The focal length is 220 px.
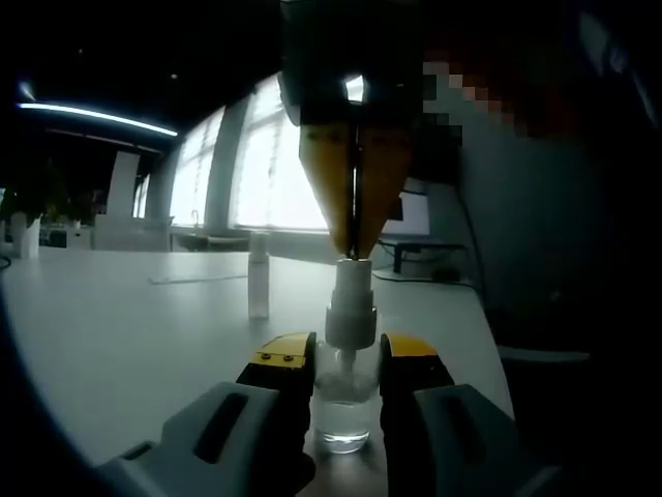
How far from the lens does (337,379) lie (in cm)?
8.4

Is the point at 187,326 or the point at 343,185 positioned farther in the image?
the point at 187,326

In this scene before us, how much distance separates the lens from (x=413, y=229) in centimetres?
100.4

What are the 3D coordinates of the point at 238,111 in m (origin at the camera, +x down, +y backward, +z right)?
(-1.618, -2.280, -1.258)

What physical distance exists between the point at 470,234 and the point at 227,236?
7.124 feet

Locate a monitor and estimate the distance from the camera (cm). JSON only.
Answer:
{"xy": [414, 215], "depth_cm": 101.7}

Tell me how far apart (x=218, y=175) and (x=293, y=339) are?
2.758 meters

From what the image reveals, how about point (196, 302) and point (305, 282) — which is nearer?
point (196, 302)

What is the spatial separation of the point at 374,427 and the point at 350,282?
10.3 cm

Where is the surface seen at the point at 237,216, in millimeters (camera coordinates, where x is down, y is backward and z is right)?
(-223, -2122, -1032)

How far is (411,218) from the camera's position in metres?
1.009

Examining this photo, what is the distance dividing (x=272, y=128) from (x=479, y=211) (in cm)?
192.6

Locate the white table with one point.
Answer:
(124, 331)

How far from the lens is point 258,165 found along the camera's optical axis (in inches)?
78.56

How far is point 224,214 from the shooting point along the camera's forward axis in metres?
2.191

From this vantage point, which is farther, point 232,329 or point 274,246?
point 274,246

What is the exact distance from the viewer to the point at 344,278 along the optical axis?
94mm

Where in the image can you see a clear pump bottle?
[343, 412]

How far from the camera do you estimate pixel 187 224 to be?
2731mm

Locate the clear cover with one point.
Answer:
[259,274]

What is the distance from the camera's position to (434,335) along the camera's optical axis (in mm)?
246
